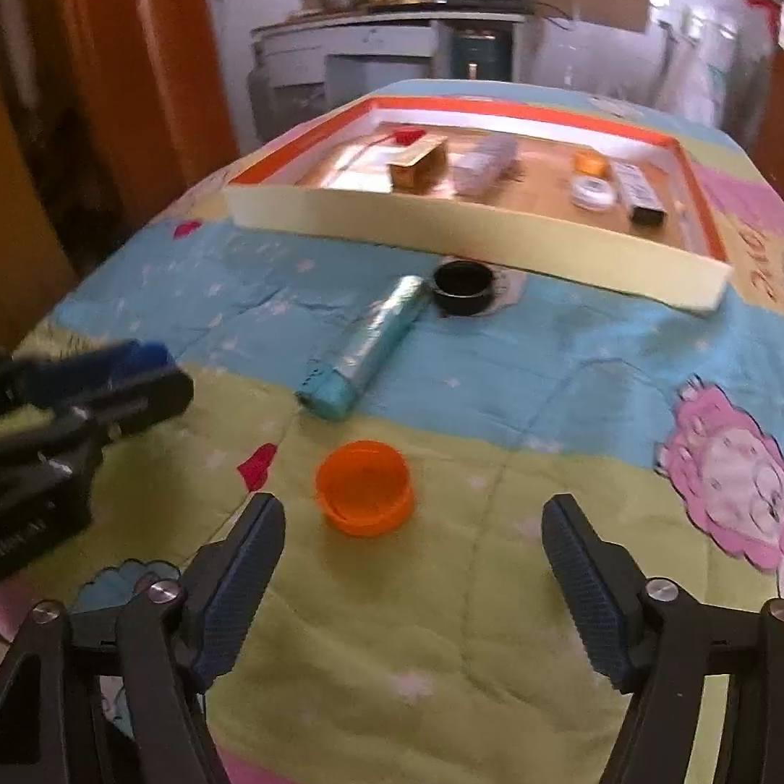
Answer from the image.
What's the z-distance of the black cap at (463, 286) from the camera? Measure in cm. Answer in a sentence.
Looking through the camera, the black cap at (463, 286) is about 20.6 centimetres away.
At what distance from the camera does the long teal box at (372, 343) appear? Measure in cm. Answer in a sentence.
The long teal box at (372, 343) sits 17.9 centimetres from the camera.
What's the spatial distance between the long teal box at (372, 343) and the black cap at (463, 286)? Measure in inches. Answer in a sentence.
The distance from the long teal box at (372, 343) to the black cap at (463, 286) is 2.2 inches.
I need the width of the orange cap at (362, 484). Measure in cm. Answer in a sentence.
From the image, the width of the orange cap at (362, 484) is estimated at 3.1 centimetres.
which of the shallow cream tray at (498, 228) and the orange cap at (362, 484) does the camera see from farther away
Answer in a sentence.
Of the shallow cream tray at (498, 228) and the orange cap at (362, 484), the camera is farther from the shallow cream tray.
